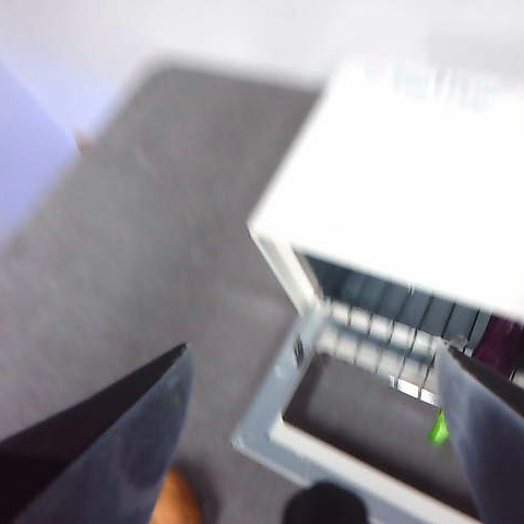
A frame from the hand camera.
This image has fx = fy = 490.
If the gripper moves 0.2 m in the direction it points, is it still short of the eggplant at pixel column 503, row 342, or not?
yes

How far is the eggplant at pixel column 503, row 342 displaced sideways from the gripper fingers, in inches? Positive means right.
+6.1

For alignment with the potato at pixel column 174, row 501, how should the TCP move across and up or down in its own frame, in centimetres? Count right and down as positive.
[-13.8, +31.4]

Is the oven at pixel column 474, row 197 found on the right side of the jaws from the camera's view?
yes

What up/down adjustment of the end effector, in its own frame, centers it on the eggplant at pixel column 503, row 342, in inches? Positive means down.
+5.5

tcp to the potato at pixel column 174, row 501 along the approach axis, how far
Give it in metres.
0.243

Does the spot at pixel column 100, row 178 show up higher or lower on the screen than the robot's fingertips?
higher

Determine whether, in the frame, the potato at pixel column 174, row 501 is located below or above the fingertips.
below

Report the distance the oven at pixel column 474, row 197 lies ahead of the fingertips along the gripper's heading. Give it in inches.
10.0

